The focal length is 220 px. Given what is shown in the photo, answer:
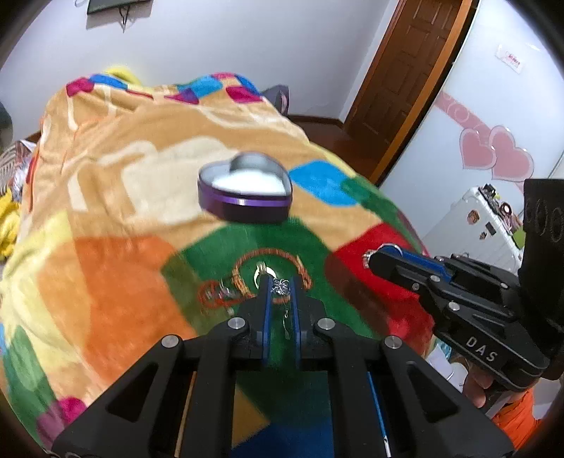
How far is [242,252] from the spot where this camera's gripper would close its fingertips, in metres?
0.073

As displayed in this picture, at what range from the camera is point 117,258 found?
0.143 meters

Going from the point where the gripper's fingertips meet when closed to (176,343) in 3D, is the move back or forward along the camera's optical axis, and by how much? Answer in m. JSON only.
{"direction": "back", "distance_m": 0.064}

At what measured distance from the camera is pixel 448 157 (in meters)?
0.810

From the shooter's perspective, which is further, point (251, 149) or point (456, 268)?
point (251, 149)

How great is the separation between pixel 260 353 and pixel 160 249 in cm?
14.6

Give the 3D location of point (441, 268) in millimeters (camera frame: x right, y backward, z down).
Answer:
(113, -121, 30)

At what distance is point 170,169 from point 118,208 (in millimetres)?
88

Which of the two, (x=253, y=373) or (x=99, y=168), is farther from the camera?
(x=99, y=168)

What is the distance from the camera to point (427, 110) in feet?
2.697

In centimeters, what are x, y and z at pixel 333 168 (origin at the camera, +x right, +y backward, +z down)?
(8.3, -33.7, -9.6)

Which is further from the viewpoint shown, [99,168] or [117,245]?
[99,168]

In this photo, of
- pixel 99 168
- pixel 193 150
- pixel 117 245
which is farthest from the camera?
pixel 193 150

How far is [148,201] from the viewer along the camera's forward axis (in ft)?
0.675

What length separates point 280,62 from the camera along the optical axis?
1.289 metres

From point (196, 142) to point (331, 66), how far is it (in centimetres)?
185.1

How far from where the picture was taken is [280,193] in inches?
8.05

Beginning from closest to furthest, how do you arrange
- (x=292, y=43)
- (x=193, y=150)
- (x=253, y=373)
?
1. (x=253, y=373)
2. (x=193, y=150)
3. (x=292, y=43)

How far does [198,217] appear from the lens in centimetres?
20.6

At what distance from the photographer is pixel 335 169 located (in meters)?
0.337

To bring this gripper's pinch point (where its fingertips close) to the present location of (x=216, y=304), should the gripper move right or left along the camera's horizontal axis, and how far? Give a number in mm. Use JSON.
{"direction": "left", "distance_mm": 50}

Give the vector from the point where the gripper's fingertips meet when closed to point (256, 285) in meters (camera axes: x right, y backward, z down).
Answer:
(-0.021, -0.041, 0.013)

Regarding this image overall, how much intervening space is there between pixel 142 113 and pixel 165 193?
192mm

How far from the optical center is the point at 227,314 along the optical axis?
15.0 centimetres

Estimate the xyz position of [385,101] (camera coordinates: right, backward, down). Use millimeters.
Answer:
(929, -1557, -1127)

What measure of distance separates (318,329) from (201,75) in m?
1.566

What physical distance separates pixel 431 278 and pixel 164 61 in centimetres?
153.7
